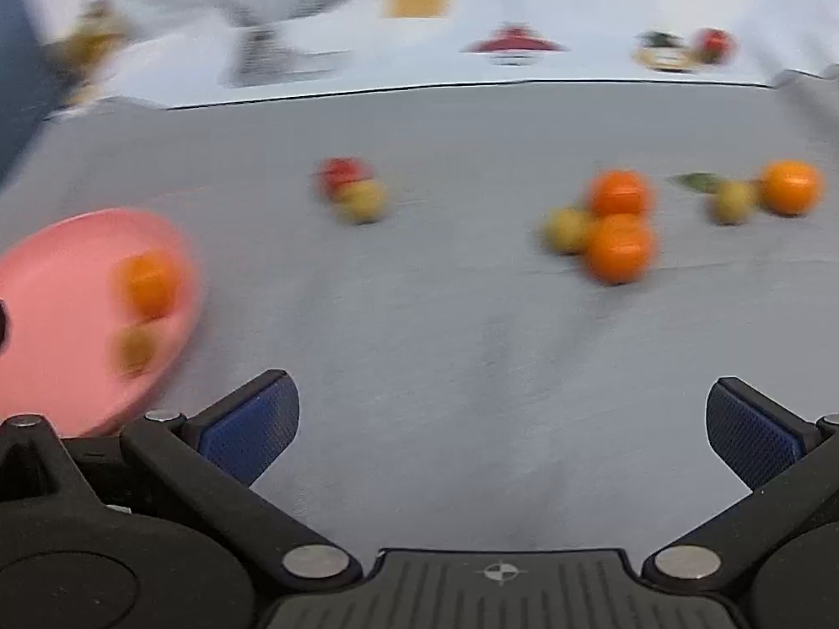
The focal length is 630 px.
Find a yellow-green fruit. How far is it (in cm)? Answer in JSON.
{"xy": [362, 201], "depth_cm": 40.1}
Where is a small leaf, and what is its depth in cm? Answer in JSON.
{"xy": [699, 181], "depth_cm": 41.5}
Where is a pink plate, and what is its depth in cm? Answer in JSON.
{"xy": [56, 288], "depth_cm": 35.1}
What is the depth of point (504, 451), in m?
0.276
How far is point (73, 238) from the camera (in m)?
0.377
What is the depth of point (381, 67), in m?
0.551
